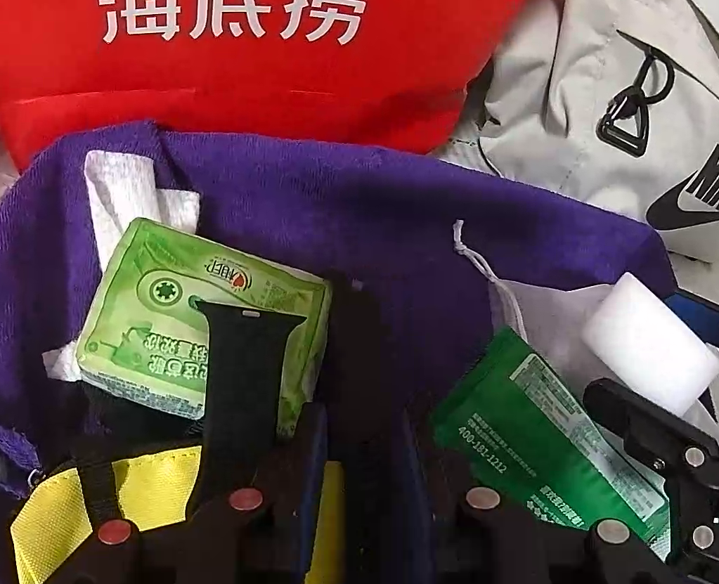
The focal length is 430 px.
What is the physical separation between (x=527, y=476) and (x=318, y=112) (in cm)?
17.2

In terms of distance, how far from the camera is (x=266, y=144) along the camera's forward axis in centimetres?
16.7

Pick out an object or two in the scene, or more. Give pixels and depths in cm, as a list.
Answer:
- light green tissue pack [201, 325]: 11.8 cm
- yellow pouch [145, 494]: 10.2 cm
- dark green wipes pack [545, 445]: 15.1 cm
- purple towel [341, 199]: 18.5 cm
- black watch strap [363, 381]: 13.0 cm

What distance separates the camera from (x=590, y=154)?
201 millimetres

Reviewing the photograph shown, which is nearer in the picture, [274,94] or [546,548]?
[546,548]

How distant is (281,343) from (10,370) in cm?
9.1

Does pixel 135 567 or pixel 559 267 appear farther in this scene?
pixel 559 267

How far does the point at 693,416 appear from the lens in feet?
0.491

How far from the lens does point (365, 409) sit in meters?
0.125

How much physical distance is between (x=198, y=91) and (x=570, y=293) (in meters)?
0.202

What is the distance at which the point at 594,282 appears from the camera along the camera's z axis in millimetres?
224

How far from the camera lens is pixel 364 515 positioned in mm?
109

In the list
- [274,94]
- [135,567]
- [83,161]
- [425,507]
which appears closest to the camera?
[135,567]

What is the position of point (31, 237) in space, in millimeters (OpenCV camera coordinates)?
(-117, -20, 121)

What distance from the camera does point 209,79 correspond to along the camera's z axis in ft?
0.481

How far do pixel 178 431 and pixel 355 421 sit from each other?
53mm

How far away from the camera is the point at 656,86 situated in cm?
17.8

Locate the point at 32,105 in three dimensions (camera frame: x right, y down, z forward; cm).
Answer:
(-13.8, -8.0, 13.1)
